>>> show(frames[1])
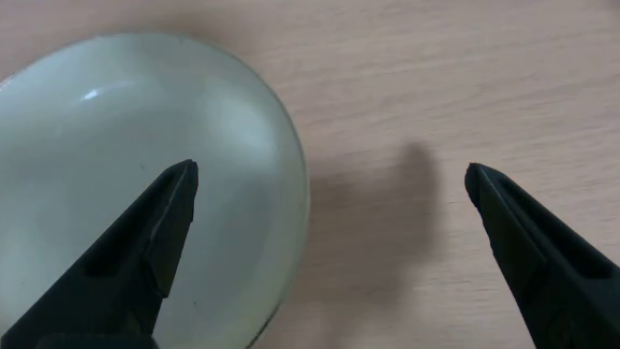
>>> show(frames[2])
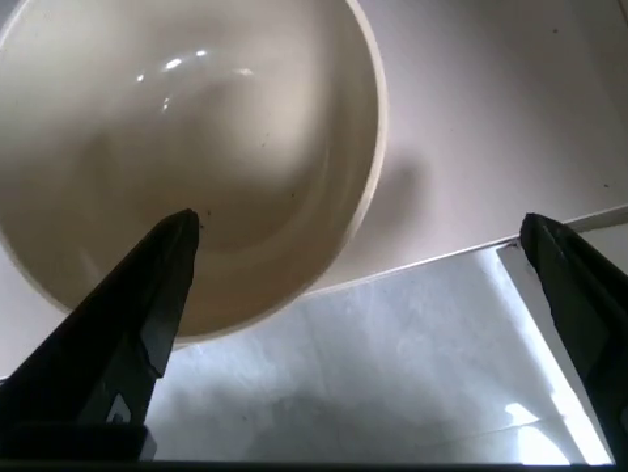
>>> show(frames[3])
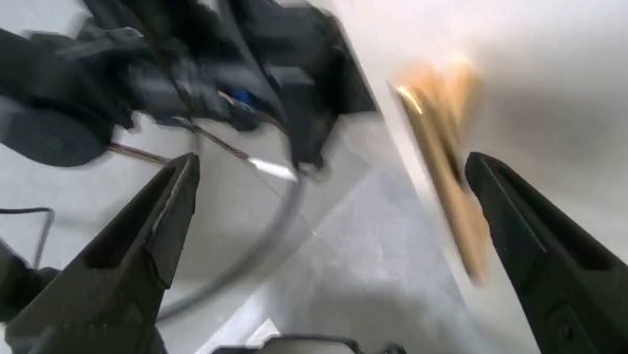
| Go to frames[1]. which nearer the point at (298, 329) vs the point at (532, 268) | the point at (532, 268) |
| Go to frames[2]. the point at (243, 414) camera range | 0.602 meters |
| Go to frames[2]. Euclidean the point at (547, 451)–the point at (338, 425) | 0.264 meters |
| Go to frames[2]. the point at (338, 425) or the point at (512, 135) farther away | the point at (338, 425) |
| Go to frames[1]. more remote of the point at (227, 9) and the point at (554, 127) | the point at (227, 9) |
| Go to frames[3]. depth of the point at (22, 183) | 0.488 meters |
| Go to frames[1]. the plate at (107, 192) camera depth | 0.155 meters |
